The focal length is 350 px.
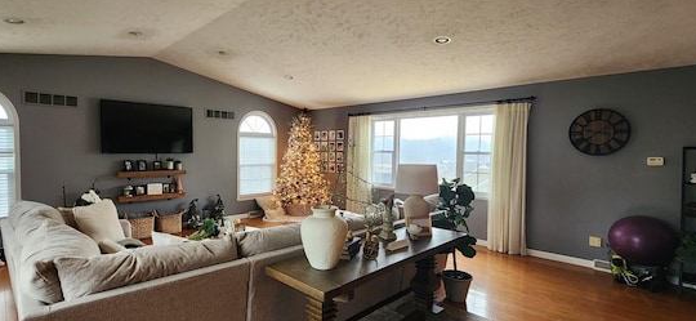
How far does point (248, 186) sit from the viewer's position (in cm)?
678

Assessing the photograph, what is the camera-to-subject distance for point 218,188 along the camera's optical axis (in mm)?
6245

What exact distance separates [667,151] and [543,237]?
5.16 ft

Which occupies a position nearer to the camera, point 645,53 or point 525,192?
point 645,53

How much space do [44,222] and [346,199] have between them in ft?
16.4

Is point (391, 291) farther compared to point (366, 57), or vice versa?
point (366, 57)

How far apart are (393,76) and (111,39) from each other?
356cm

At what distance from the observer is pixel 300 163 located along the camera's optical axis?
6.72 m

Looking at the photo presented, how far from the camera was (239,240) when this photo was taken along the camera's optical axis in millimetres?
2018

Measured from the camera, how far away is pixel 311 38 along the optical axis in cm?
387

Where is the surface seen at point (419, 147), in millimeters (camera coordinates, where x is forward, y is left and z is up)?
(5910, -1168, 214)

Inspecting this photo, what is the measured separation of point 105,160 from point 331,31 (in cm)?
390

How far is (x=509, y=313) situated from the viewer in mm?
3059

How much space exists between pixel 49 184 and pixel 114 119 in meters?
1.20

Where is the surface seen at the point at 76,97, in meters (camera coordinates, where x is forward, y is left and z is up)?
(4.56, 3.78, 0.88)

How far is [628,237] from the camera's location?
12.2 ft

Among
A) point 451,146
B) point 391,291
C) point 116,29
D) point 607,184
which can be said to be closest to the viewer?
point 391,291

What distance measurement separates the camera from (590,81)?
4330 mm

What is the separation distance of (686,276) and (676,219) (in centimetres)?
56

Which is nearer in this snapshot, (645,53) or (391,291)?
(391,291)

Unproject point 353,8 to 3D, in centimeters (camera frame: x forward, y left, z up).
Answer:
(313, -4, 136)

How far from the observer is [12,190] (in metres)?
4.15

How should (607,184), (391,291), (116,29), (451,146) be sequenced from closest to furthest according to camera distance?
(391,291) → (116,29) → (607,184) → (451,146)
